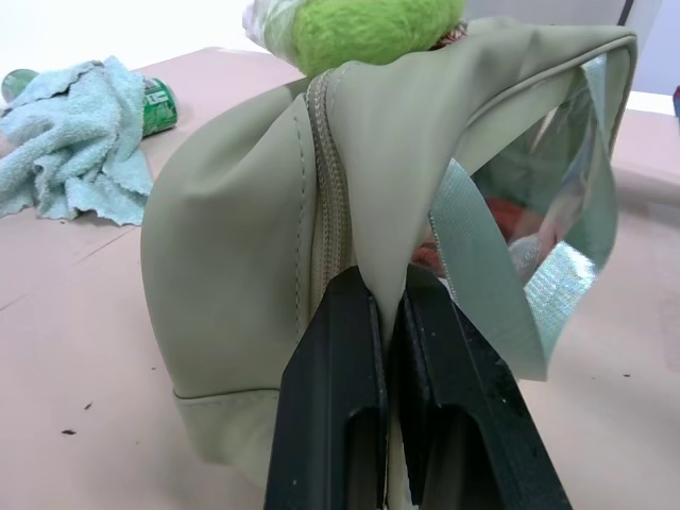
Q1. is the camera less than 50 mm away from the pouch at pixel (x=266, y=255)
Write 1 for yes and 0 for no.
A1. 0

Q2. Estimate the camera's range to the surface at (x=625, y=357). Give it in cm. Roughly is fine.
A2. 22 cm.

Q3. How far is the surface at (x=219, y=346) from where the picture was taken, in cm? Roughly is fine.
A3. 11 cm.

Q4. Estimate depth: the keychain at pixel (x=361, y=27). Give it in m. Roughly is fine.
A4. 0.11 m.

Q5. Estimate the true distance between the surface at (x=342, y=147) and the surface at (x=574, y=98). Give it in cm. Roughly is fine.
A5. 14 cm.

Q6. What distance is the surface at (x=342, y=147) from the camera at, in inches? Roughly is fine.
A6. 4 in.

